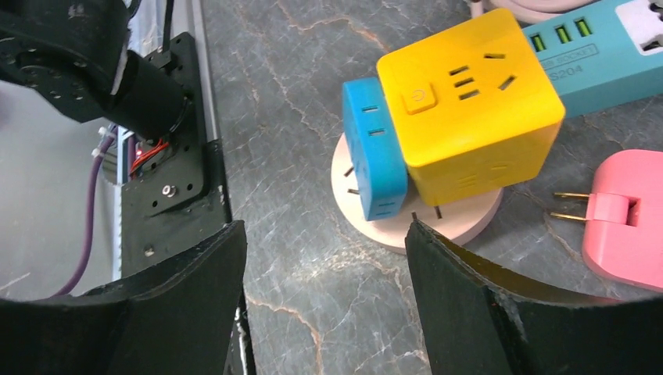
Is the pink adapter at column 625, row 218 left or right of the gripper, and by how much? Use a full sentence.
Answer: The arm's lateral step to align the jaws with the pink adapter at column 625, row 218 is 143 mm to the right.
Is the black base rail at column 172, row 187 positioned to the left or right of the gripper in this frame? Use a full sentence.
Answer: Relative to my fingers, the black base rail at column 172, row 187 is on my left.
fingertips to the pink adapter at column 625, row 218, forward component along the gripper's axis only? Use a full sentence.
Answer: Along where the gripper points, the separation between its tips and the pink adapter at column 625, row 218 is 9 mm.
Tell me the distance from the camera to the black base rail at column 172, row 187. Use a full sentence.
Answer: Measured from the camera, the black base rail at column 172, row 187 is 294 mm away.
